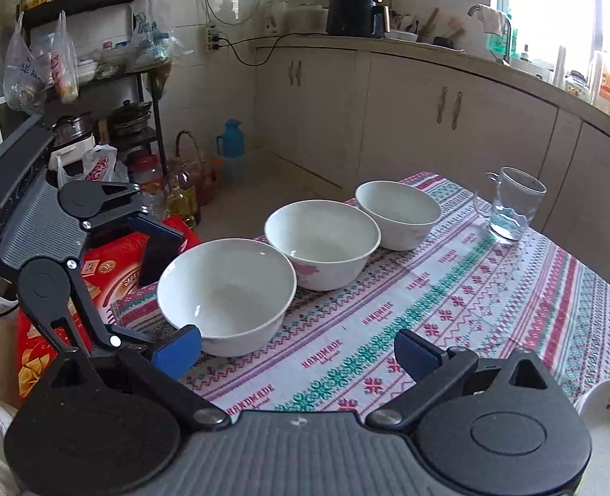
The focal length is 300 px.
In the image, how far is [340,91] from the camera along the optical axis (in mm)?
1238

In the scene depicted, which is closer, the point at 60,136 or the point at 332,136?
the point at 60,136

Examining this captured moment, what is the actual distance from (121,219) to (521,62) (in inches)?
61.50

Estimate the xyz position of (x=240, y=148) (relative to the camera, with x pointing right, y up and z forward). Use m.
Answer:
(-0.357, 0.558, 1.594)

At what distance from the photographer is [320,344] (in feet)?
0.82

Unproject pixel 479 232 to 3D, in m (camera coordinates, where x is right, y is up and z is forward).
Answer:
(0.270, 0.027, 0.412)

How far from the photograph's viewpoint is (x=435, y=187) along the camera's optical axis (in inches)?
20.57

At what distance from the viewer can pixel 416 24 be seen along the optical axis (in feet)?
3.77

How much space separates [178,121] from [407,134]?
1201 mm

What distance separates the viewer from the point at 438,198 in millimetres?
484

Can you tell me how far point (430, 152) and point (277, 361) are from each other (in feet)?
3.44

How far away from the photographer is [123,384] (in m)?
0.07

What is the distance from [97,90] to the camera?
1061mm

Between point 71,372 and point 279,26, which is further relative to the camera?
point 279,26

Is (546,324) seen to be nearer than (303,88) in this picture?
Yes

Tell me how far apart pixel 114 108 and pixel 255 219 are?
37.36 inches

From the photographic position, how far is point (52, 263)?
15.6 cm

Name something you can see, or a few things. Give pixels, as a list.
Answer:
- top plate (607, 403)
